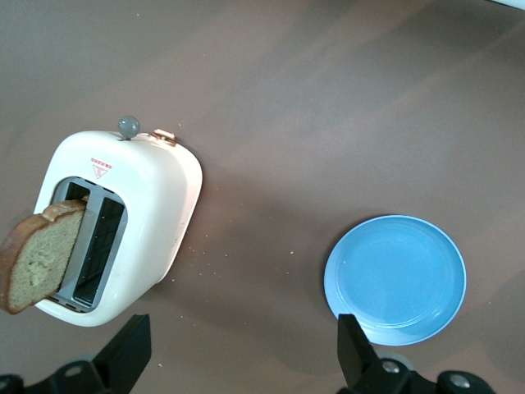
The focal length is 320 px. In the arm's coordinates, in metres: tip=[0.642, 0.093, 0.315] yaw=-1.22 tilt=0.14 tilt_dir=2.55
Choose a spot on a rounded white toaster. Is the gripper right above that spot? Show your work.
Rounded white toaster: at (157, 205)
Where the gripper would land: (283, 204)
Offset right in the image ≈ -0.129 m
Offset up in the image ≈ 0.027 m
Image right, in the arm's axes = (cos(yaw), sin(yaw)) = (cos(-1.22), sin(-1.22)) = (0.344, -0.939)
Image up, in the arm's axes = (-sin(yaw), cos(yaw)) = (0.939, 0.344)
Move = offset right * image right + offset up * image up = -0.129 * (0.344, -0.939) + 0.027 * (0.939, 0.344) = (-0.019, 0.130) m
Target = tip + move = (0.642, 0.093) + (-0.019, 0.130) = (0.623, 0.223) m
Length of the move = sqrt((-0.019)^2 + 0.130^2) = 0.131 m
Lined up (within 0.02 m)? 0.131 >= 0.02, so no
